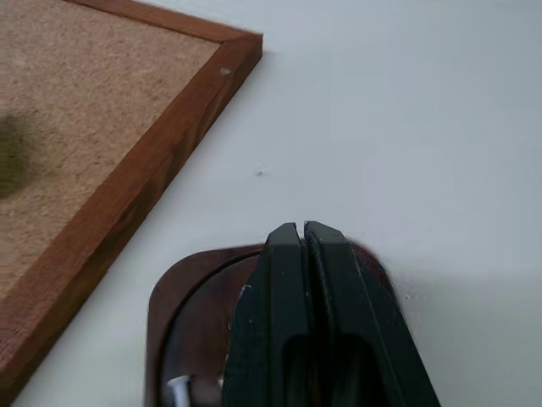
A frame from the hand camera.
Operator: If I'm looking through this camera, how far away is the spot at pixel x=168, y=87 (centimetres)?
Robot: 17.8 cm
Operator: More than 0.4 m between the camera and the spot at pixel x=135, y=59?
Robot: No
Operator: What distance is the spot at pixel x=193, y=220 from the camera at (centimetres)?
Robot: 14.6 cm
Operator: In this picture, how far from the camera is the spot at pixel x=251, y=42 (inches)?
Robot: 7.8 in
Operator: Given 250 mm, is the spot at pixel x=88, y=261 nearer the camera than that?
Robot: Yes
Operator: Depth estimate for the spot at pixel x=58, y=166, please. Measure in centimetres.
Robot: 14.7 cm
